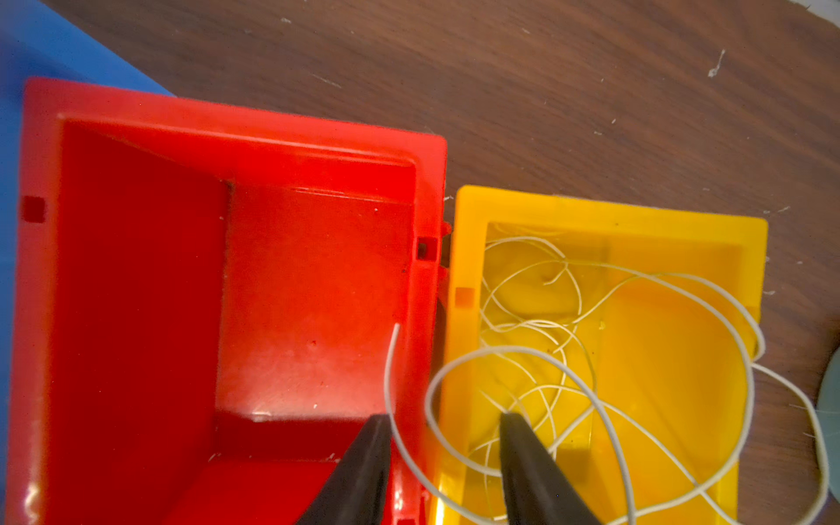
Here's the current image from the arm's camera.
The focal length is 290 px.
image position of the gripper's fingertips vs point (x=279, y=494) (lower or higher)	higher
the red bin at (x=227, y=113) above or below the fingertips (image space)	above
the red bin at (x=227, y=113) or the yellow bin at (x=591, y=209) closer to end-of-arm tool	the yellow bin
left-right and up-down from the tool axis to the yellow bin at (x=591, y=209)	6.1 cm right, then 5.4 cm up
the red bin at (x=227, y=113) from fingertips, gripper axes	6.8 cm left, then 8.6 cm up, then 4.2 cm forward
